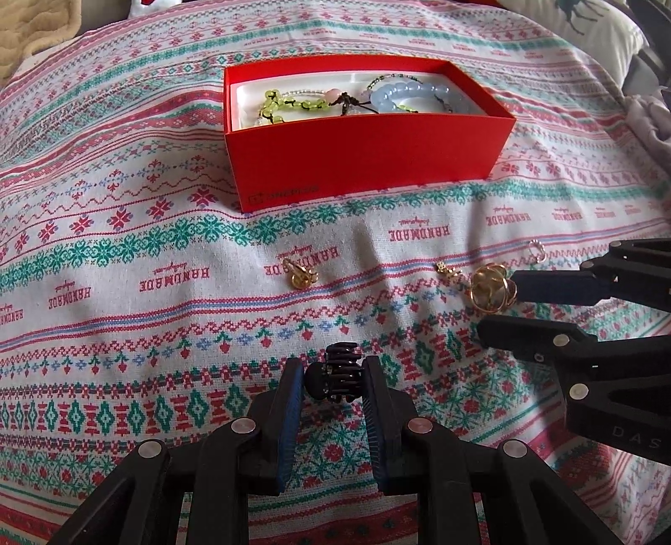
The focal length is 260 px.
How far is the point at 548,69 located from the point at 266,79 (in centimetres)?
47.5

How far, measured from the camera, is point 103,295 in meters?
0.13

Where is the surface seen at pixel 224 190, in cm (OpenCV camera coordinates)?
(-6.9, -5.7, 17.7)

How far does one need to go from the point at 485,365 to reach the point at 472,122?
0.458 feet

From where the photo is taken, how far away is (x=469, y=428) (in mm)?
118

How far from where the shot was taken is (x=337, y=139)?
14.8cm

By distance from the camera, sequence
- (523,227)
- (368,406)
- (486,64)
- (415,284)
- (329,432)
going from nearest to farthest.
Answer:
(368,406), (329,432), (415,284), (523,227), (486,64)

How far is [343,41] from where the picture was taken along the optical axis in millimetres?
286

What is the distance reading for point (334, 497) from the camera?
0.10m

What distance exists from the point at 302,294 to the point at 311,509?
0.336 feet

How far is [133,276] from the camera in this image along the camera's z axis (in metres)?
0.14

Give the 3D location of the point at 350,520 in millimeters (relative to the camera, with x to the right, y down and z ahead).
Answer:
(6, 97, 97)

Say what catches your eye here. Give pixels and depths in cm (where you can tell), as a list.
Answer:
- red box [369, 167]: 17.3 cm
- gold knot ring [490, 293]
- blue bead bracelet [411, 94]
- green bead bracelet [285, 105]

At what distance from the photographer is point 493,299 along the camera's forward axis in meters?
0.15

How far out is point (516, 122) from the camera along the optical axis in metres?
0.24

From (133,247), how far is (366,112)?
0.16 m

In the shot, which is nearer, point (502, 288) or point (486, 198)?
point (502, 288)

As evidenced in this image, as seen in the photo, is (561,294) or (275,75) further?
(275,75)
